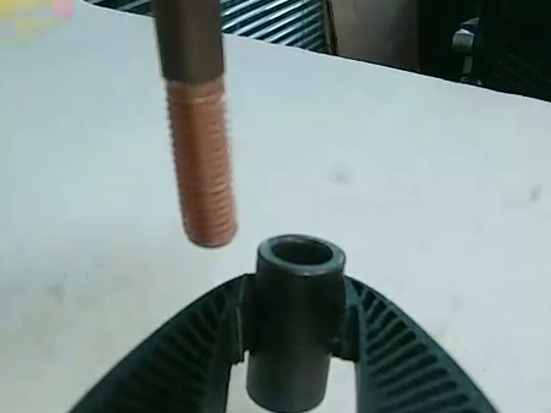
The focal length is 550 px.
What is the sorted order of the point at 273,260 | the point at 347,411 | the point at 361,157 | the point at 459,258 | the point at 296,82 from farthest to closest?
the point at 296,82 → the point at 361,157 → the point at 459,258 → the point at 347,411 → the point at 273,260

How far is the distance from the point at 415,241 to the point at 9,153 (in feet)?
0.947

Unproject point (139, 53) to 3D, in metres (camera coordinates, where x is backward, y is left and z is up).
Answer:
(-0.559, 0.133, 0.151)

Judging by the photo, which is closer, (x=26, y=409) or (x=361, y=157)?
(x=26, y=409)

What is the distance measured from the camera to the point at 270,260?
4.74 inches

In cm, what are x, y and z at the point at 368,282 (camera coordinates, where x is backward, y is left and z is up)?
(-27.5, -4.7, -3.9)

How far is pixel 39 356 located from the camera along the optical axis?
0.252 m

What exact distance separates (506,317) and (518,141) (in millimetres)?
175

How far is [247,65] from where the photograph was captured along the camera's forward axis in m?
0.523

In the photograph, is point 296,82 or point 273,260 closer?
point 273,260

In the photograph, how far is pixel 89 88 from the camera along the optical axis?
0.493 meters

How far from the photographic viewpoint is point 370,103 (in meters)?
0.445

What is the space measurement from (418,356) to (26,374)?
200 mm

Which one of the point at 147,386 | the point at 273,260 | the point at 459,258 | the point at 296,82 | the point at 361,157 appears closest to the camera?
the point at 147,386

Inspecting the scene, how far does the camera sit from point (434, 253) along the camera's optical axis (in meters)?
0.289

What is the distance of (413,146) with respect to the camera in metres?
0.384

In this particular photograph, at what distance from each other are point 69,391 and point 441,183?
0.237 metres

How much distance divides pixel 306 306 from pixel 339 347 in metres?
0.013

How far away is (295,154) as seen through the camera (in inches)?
15.09

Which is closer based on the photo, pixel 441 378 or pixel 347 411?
pixel 441 378

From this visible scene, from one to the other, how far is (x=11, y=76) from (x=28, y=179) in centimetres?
19.3

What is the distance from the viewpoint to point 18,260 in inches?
12.04

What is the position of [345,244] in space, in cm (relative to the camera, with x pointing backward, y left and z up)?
(-30.0, -3.8, -2.1)
